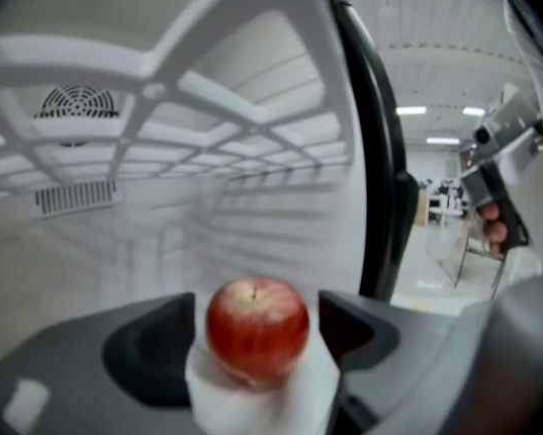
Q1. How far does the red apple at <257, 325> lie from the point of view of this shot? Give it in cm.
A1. 7.7 centimetres

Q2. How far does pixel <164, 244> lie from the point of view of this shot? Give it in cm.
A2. 16.1 centimetres

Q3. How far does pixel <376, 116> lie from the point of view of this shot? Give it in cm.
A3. 11.8 centimetres

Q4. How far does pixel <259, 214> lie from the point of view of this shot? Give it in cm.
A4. 17.8 centimetres

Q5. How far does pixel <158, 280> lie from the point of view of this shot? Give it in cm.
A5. 15.1 centimetres

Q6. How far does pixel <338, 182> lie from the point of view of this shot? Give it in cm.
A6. 13.4 centimetres

